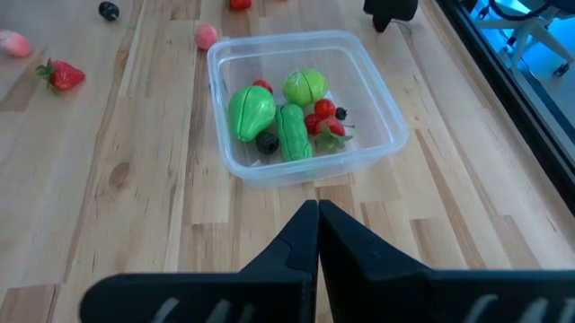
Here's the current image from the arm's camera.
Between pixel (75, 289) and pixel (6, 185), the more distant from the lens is pixel (6, 185).
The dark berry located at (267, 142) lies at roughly 0.314 m from the camera.
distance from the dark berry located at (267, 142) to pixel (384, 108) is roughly 0.125 m
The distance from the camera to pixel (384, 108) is 0.293 m.
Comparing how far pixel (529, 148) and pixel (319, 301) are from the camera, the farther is pixel (529, 148).
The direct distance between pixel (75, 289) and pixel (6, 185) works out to 0.133 m.
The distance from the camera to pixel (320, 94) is 0.337 m.
